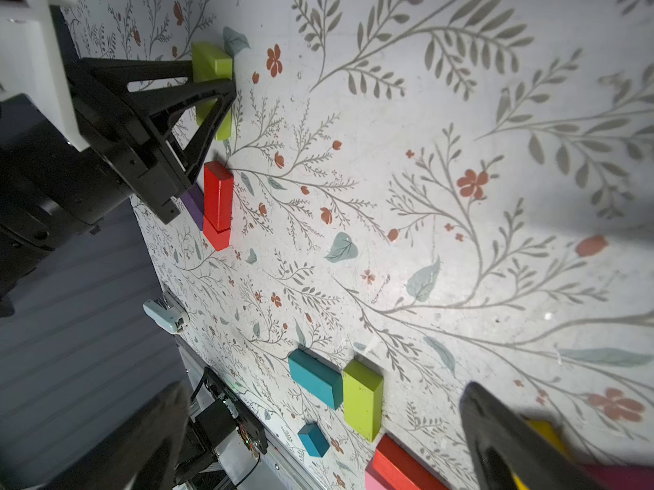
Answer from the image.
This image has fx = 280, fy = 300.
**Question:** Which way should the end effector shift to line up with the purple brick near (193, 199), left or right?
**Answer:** Left.

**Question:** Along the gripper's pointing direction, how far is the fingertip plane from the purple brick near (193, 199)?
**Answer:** 0.230 m.

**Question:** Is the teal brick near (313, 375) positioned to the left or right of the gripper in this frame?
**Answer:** Left.

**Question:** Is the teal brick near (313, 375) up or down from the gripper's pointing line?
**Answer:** Down.

